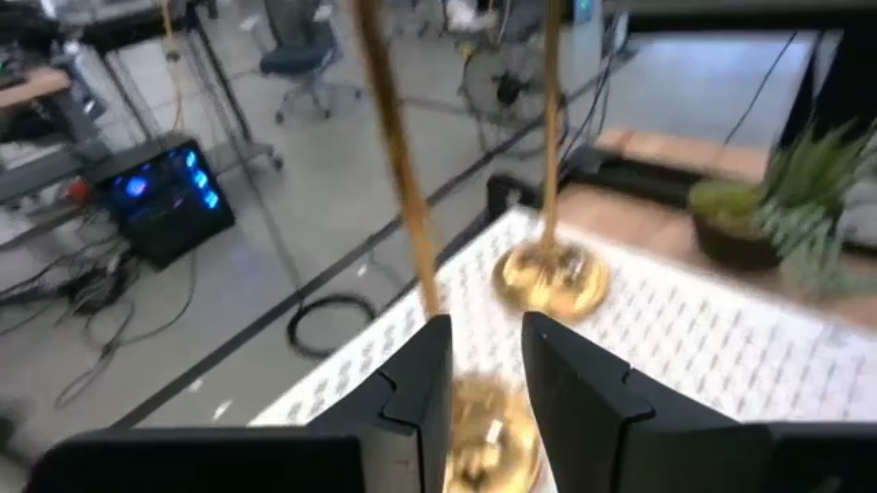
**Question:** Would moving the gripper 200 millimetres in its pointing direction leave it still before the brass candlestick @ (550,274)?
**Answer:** no

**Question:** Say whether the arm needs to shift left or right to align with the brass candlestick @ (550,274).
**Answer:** right

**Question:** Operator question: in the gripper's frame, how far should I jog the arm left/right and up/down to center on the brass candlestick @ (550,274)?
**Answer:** right: 49 millimetres; down: 40 millimetres

